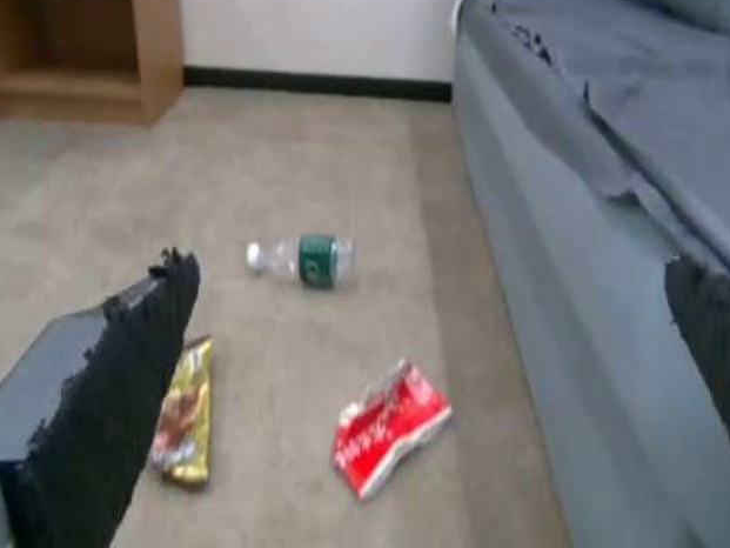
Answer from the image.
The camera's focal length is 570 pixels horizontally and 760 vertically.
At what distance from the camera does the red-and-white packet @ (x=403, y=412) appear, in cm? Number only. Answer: 72.2
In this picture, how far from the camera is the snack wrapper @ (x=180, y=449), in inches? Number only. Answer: 26.2
